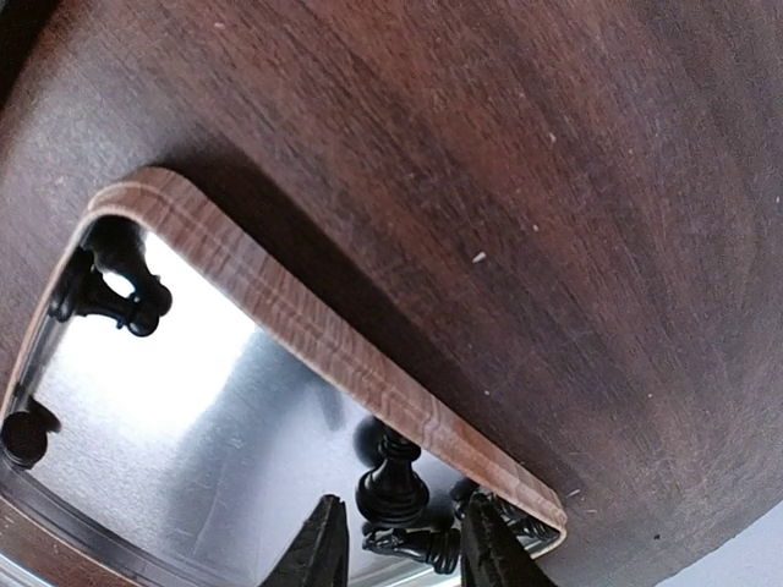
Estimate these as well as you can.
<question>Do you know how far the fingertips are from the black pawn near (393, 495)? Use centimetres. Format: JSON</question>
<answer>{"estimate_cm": 0.9}</answer>
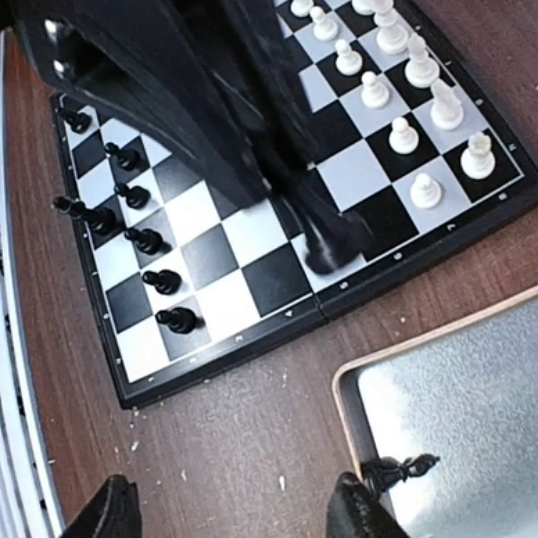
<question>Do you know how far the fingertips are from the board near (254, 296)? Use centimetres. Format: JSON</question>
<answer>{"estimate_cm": 16.9}</answer>
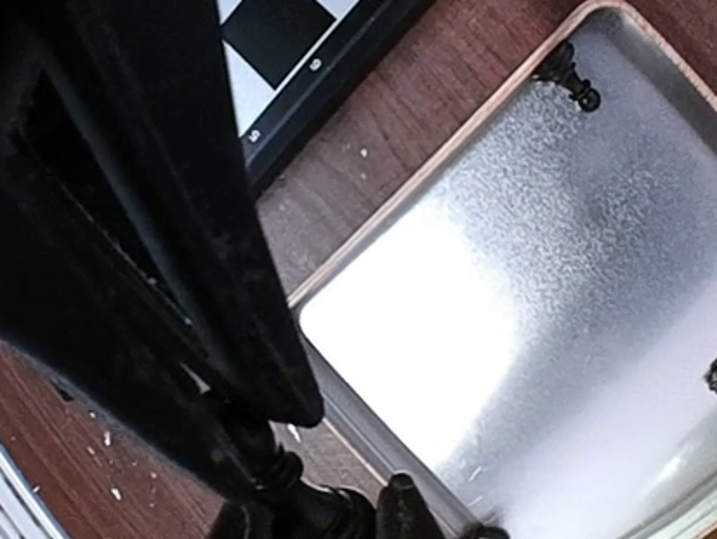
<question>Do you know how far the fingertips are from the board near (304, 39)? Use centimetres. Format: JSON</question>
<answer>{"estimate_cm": 13.9}</answer>
